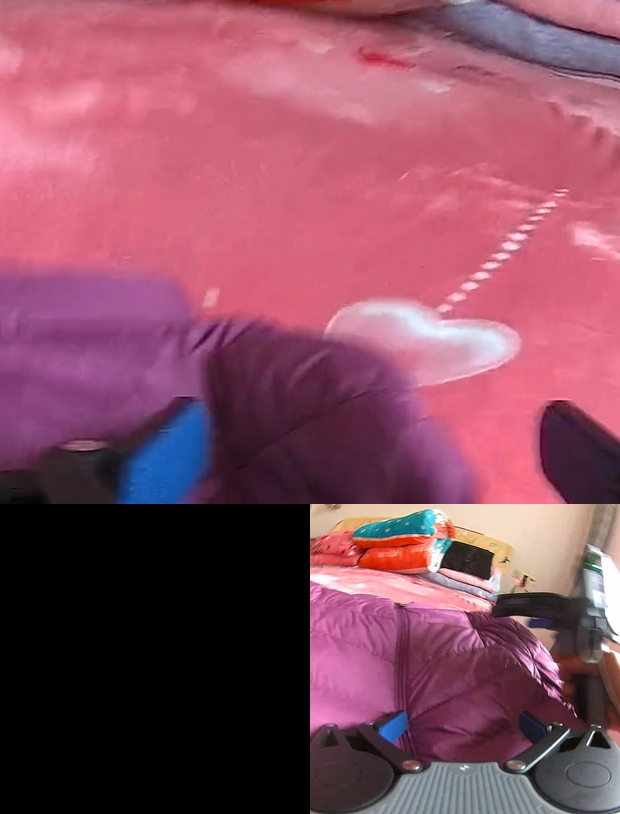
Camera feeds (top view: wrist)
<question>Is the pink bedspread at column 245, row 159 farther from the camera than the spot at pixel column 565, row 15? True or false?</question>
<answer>False.</answer>
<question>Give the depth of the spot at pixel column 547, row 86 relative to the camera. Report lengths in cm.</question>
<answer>About 87.3 centimetres.</answer>
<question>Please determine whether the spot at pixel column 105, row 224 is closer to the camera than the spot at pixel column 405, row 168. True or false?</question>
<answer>True.</answer>
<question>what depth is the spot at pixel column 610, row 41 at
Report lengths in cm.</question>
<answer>About 94.0 centimetres.</answer>
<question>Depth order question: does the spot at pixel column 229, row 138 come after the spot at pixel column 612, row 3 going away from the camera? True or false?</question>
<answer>False.</answer>
